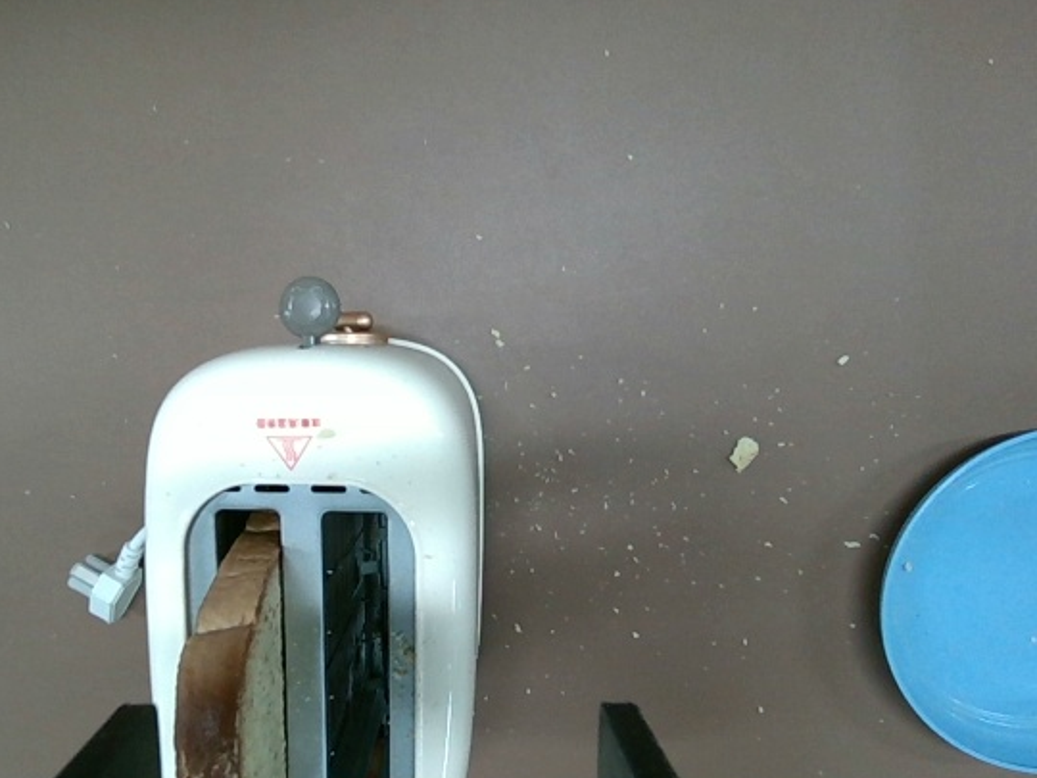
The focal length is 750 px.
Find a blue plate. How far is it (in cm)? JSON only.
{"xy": [963, 565], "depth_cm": 42.3}
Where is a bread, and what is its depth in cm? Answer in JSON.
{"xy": [227, 688], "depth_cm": 22.3}
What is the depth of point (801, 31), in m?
0.40
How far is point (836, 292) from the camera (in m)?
0.41
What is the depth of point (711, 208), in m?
0.41
